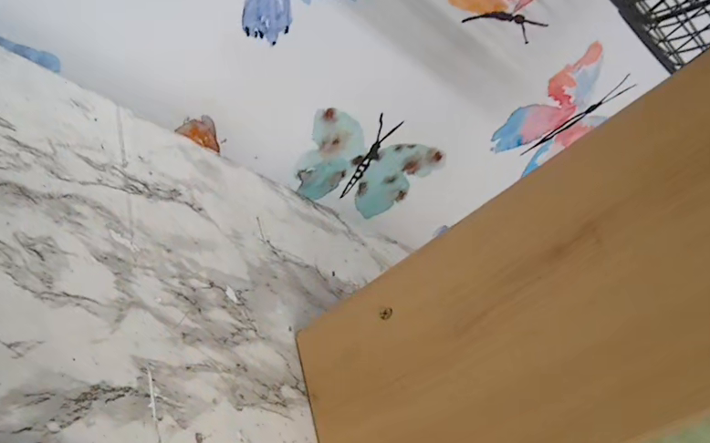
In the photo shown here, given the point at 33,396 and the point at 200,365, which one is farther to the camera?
the point at 200,365

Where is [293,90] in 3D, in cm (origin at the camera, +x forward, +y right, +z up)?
(51.7, -5.4, 9.7)

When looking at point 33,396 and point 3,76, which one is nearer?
point 33,396

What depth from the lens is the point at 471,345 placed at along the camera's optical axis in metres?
0.36

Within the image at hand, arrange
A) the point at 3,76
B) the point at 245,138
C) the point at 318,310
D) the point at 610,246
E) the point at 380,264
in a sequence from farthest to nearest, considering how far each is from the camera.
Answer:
the point at 380,264 > the point at 245,138 > the point at 318,310 > the point at 3,76 > the point at 610,246

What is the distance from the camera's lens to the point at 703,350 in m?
0.30

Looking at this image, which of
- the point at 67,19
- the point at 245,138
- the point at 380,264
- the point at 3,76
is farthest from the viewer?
the point at 380,264

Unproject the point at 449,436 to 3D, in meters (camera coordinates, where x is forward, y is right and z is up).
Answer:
(0.340, 0.049, -0.110)

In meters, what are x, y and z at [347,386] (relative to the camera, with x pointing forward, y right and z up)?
(0.390, -0.006, -0.100)

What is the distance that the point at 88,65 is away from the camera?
43.0cm

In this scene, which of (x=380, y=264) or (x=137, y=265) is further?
(x=380, y=264)

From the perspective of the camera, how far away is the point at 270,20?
469 mm

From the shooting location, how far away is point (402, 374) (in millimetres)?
372

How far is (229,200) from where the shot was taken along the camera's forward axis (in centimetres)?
47.6

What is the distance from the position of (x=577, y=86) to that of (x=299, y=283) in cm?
31.7

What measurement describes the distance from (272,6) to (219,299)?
20.3 centimetres

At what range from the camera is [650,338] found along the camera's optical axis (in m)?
0.31

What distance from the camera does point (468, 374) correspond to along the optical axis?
0.35m

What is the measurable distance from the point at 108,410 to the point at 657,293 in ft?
0.87

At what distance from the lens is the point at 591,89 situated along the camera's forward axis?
0.64 meters

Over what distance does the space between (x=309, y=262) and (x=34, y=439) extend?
0.966 ft

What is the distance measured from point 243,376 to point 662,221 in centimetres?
23.0

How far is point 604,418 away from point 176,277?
0.796 feet
